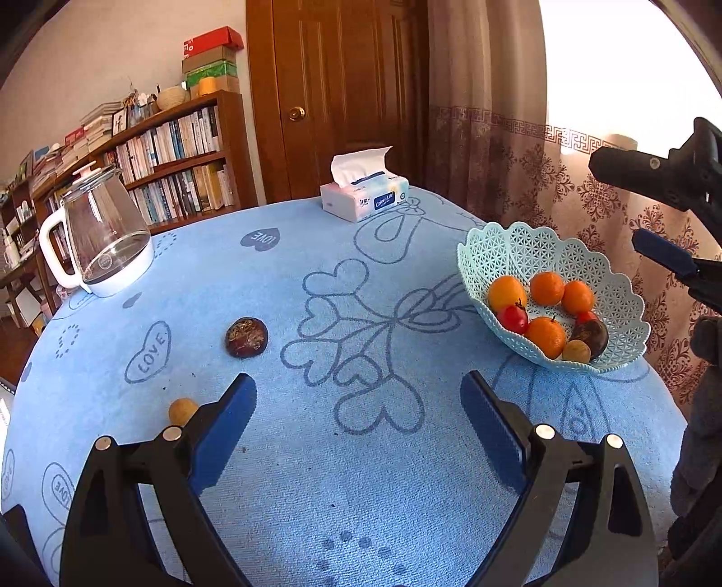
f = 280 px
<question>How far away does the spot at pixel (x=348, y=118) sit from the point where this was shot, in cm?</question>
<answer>approximately 108.3 centimeters</answer>
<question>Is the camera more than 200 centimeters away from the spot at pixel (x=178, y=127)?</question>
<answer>no</answer>
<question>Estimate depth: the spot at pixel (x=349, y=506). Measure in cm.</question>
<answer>approximately 13.0 centimeters</answer>
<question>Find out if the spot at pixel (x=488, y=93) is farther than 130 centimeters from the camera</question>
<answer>no</answer>
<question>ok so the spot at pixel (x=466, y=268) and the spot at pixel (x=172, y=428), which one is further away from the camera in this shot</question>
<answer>the spot at pixel (x=466, y=268)</answer>
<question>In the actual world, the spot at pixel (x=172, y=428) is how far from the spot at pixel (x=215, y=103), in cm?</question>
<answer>approximately 123.6 centimeters</answer>
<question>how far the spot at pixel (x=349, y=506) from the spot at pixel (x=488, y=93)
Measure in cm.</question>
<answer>approximately 104.0 centimeters</answer>
